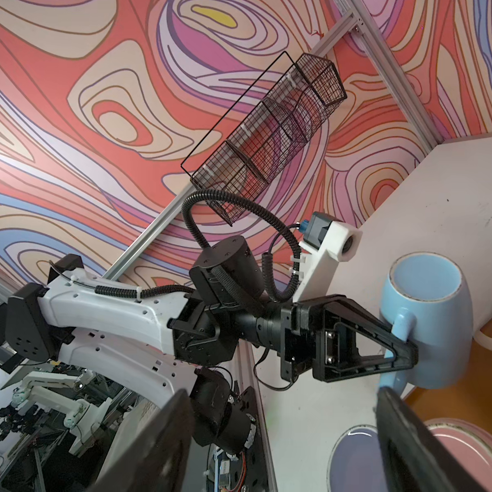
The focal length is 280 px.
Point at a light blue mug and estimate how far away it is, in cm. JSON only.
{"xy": [427, 303], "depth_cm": 21.8}
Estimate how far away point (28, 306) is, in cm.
33.1
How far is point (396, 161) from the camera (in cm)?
78.3
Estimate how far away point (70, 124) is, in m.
0.610
